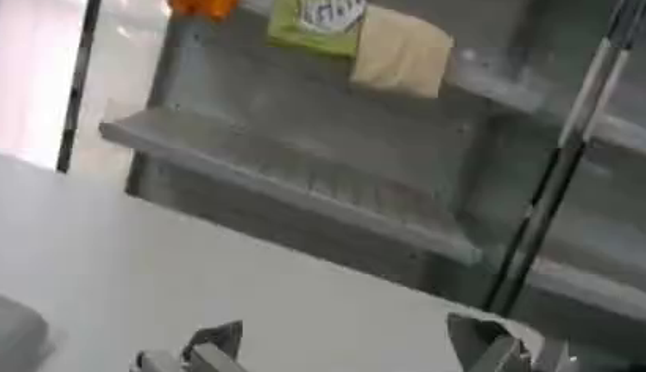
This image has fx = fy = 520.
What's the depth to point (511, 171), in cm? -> From the lens, point (511, 171) is about 125.7 cm away.
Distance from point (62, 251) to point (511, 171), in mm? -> The estimated distance from point (62, 251) to point (511, 171) is 1055 mm.
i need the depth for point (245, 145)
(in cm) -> The camera is separated from point (245, 145) by 137.3 cm.
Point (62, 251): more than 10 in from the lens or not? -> Yep
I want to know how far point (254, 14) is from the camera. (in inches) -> The distance between the lens and point (254, 14) is 44.3 in.
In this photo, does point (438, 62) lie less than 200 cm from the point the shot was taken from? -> Yep
